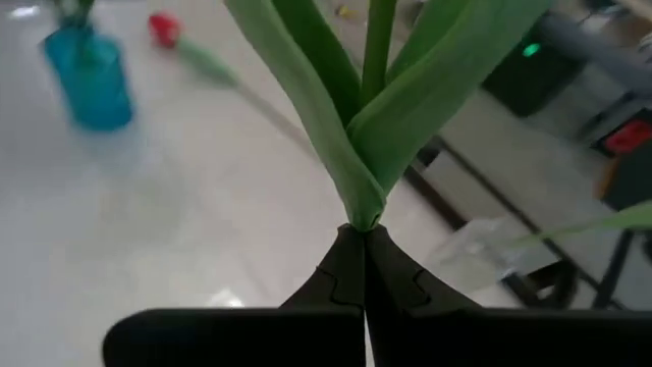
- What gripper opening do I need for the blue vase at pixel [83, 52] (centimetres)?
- 6.1 centimetres
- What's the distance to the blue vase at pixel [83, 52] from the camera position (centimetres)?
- 31.2 centimetres
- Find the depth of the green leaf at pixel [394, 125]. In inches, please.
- 3.8 inches
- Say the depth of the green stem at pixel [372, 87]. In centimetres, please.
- 10.3 centimetres
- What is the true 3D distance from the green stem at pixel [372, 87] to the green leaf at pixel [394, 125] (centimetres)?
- 1.6 centimetres
